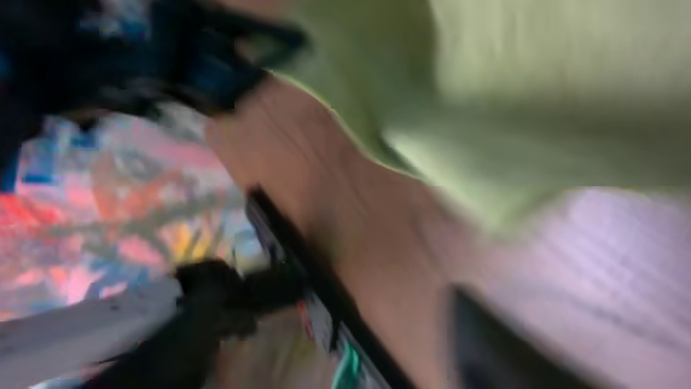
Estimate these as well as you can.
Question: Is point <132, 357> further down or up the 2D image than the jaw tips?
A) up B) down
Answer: B)

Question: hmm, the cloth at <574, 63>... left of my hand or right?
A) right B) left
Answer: A)

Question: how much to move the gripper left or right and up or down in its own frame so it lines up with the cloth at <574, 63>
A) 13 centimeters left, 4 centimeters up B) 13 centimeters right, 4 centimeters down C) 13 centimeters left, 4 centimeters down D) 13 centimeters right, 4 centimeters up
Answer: D)

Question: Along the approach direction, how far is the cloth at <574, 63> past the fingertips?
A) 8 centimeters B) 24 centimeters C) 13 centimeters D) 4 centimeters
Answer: C)

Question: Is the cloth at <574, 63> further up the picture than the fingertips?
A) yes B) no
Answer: A)

